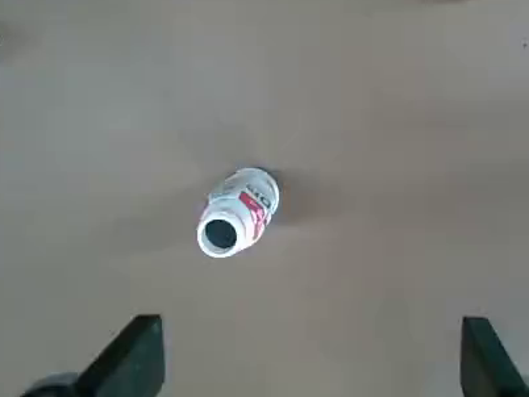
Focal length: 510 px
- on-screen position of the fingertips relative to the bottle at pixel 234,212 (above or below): below
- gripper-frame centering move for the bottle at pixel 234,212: 8.8 centimetres to the left, then 3.0 centimetres down
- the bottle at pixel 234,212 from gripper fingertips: 29.1 centimetres
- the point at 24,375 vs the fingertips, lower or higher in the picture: lower
